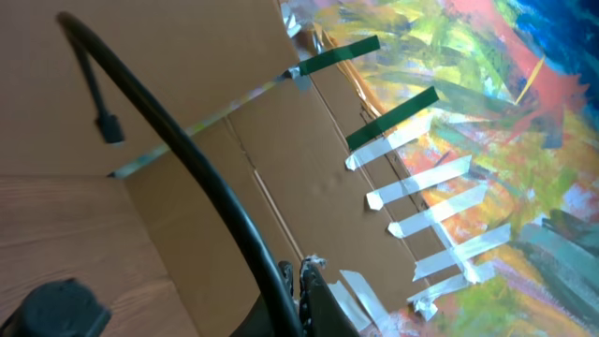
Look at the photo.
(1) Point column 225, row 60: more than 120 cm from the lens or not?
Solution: no
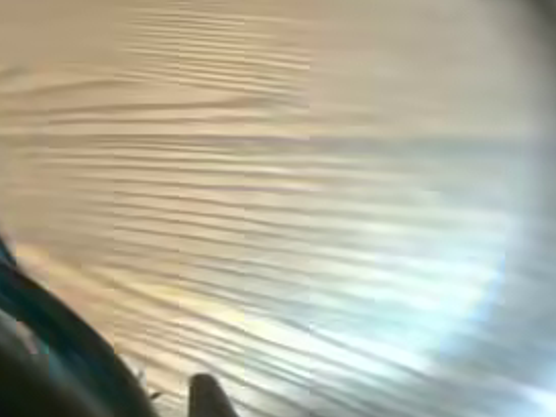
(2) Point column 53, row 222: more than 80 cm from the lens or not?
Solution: no
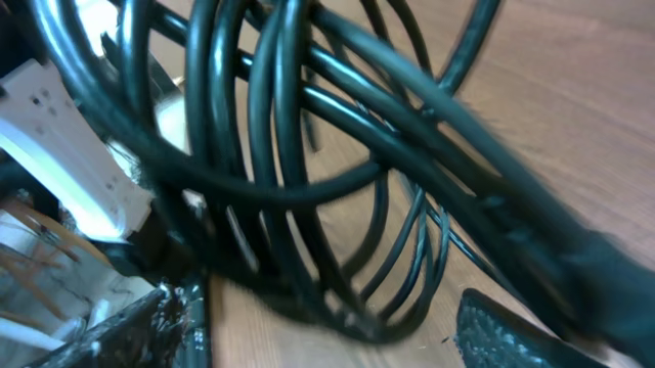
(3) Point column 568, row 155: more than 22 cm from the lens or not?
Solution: yes
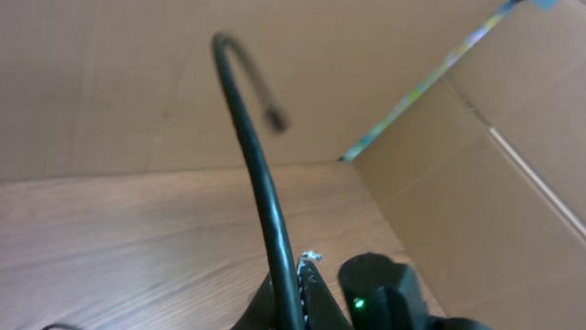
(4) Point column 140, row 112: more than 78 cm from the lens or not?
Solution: no
